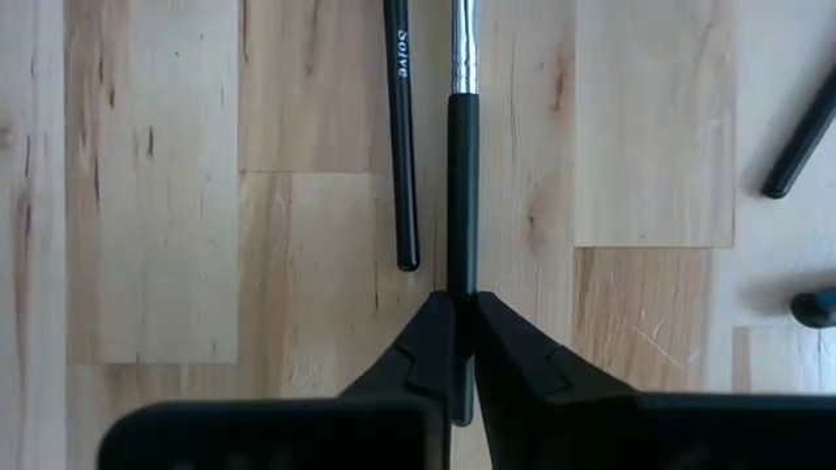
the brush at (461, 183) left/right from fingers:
Left 0.3 centimeters
